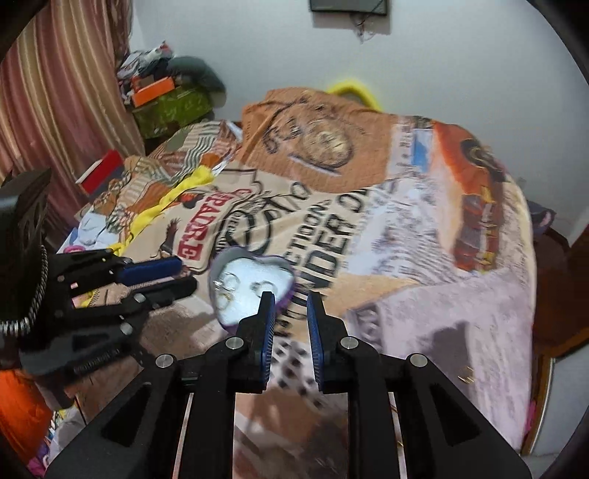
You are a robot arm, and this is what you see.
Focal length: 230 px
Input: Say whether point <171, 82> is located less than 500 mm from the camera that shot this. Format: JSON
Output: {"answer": false}
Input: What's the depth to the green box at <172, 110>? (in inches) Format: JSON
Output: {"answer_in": 46.1}
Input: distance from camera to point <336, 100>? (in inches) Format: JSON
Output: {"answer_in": 21.9}
